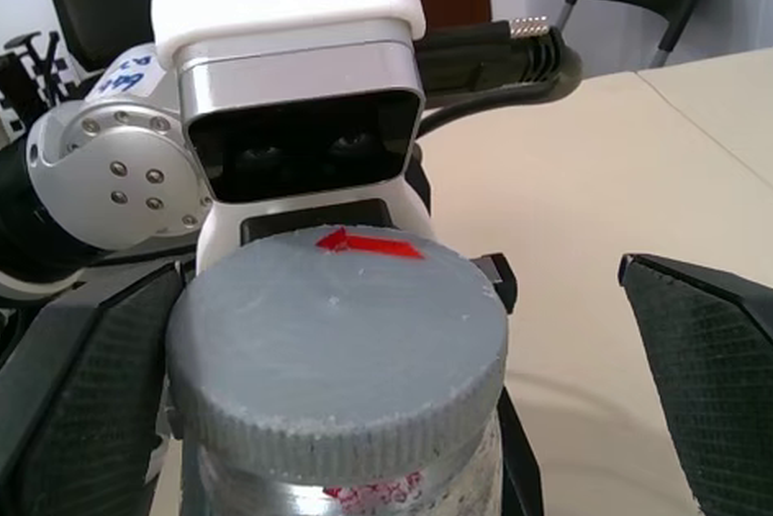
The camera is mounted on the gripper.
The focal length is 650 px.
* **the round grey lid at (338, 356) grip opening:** 1.7 inches
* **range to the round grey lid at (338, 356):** 3.1 inches
